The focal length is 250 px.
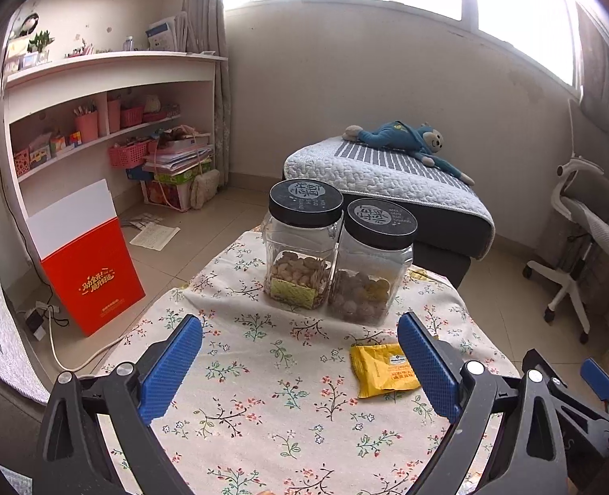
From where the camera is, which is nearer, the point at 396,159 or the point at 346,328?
the point at 346,328

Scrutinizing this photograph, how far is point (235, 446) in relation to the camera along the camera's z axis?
188mm

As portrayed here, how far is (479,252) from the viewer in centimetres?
52.3

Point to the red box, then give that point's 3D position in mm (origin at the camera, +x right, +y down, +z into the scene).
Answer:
(90,259), at (-537, 30, 451)

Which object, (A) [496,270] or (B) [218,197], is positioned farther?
(B) [218,197]

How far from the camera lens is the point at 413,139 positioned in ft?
2.417

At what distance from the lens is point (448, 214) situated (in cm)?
49.8

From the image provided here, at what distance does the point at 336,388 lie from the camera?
0.850ft

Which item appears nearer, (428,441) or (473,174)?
(428,441)

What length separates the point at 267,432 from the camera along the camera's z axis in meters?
0.208

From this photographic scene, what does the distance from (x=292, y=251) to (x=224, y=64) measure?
1.134 m

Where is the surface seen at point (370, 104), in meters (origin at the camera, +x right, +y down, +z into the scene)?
(0.298, -0.638, 0.948)

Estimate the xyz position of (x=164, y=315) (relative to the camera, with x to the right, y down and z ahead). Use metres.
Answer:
(-0.206, 0.101, 0.315)

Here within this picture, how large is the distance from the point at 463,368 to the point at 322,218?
0.224m

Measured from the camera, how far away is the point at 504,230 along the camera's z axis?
102.9cm

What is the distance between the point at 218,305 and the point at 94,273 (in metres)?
0.442

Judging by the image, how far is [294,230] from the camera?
0.282 m

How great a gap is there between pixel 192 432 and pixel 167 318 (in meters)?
0.172
